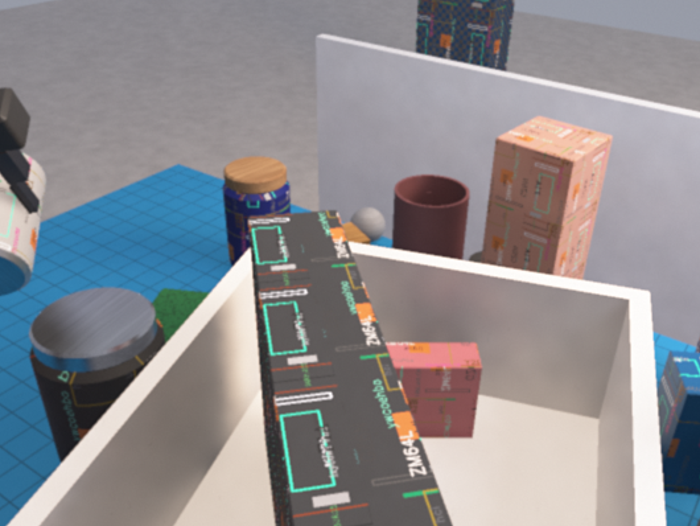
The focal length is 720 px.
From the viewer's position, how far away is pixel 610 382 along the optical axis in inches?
20.99

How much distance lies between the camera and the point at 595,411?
567 mm

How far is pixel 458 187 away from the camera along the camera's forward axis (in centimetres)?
69.3

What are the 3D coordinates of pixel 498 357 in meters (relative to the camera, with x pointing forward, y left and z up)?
(0.569, -0.119, -0.075)

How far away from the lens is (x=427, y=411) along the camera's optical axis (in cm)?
53.6

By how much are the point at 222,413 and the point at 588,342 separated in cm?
27.8

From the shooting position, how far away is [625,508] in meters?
0.379

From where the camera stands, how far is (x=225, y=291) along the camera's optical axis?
1.685 feet

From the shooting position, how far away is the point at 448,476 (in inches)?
20.45

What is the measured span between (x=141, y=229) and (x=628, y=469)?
24.14 inches

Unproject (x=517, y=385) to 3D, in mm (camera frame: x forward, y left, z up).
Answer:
(577, -135, -99)

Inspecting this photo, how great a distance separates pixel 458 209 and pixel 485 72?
433 millimetres

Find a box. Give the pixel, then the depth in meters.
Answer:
(544,197), 0.554 meters

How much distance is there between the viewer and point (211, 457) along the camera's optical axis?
0.526m

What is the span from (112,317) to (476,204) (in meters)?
0.731
